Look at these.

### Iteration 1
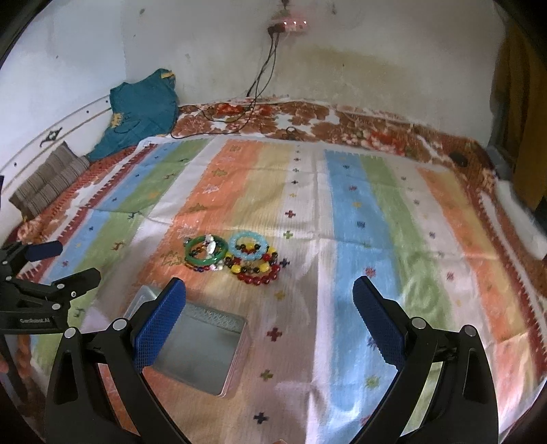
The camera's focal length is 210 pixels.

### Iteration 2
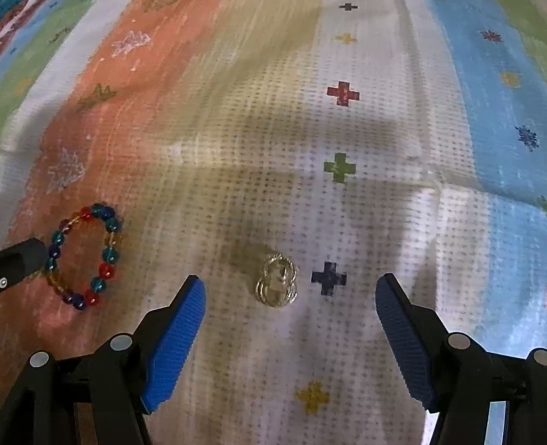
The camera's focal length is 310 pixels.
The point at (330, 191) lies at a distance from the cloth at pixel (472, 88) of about 138 millimeters.
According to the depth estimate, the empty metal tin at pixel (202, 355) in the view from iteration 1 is 212 millimeters from the camera.
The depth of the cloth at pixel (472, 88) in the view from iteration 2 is 171 millimeters.
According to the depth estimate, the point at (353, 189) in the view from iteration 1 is 465 millimeters from the camera.
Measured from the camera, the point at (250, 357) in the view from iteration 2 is 132 millimeters away.
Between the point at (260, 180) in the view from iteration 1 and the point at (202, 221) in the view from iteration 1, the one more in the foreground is the point at (202, 221) in the view from iteration 1.
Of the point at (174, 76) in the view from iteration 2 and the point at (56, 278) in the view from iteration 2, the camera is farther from the point at (174, 76) in the view from iteration 2.
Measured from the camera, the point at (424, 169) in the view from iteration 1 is 576 millimeters away.
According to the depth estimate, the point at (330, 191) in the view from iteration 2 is 153 millimeters from the camera.
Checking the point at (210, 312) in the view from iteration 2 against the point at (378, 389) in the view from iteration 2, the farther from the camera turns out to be the point at (210, 312) in the view from iteration 2.
